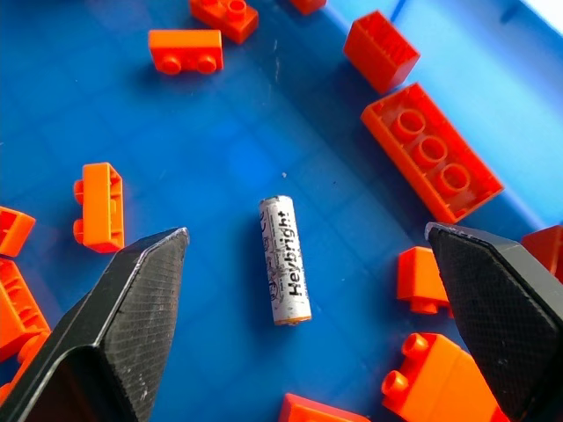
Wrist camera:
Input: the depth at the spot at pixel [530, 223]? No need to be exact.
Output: Estimated at 155 mm.
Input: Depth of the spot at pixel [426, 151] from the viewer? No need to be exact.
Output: Maybe 155 mm.
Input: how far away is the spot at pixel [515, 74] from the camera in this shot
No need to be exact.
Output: Approximately 184 mm.
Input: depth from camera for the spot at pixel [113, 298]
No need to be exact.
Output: Estimated at 63 mm.
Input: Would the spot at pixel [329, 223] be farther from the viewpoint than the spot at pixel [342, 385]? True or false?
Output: True.
